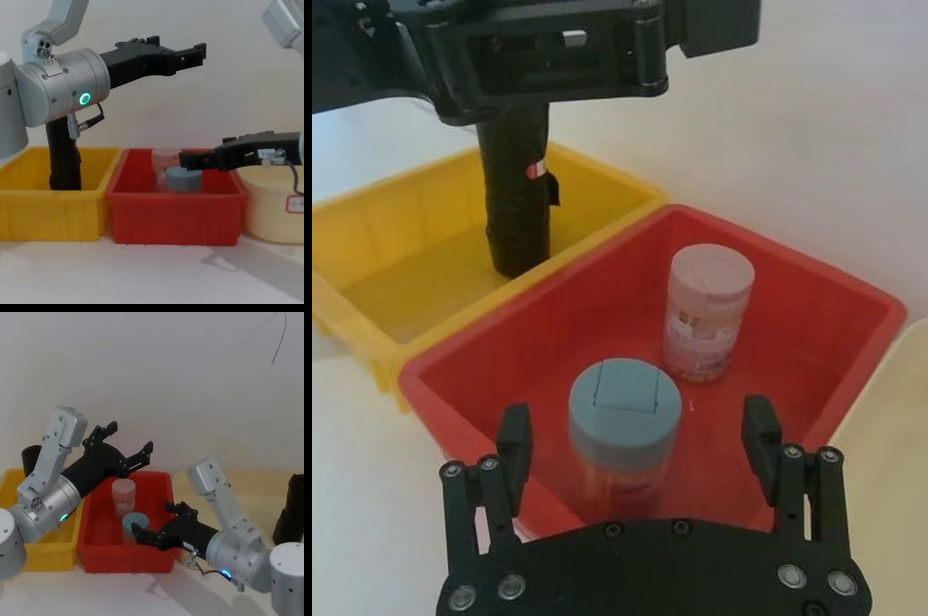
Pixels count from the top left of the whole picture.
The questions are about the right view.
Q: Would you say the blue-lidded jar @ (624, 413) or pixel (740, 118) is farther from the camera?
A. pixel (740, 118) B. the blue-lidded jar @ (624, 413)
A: A.
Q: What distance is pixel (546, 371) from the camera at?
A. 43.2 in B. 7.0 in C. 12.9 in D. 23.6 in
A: C.
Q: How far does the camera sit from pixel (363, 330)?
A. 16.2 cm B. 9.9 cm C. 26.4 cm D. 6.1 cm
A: C.
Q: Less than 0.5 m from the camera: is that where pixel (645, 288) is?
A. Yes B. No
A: A.
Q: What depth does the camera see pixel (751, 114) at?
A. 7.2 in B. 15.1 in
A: B.
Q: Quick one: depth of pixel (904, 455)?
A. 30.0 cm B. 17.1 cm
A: A.
